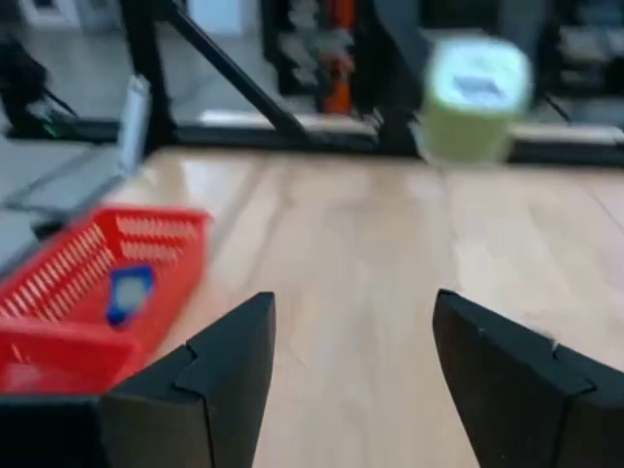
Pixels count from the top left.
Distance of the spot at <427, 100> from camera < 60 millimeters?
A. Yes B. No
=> B
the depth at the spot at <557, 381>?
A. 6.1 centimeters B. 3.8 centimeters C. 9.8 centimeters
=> A
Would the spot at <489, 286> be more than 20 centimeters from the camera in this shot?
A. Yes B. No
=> A
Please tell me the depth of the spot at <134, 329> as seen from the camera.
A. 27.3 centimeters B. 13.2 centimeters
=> A
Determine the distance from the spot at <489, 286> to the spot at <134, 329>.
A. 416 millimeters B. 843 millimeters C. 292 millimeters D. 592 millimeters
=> C
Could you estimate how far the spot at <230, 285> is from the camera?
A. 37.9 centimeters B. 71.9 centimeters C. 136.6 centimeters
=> A
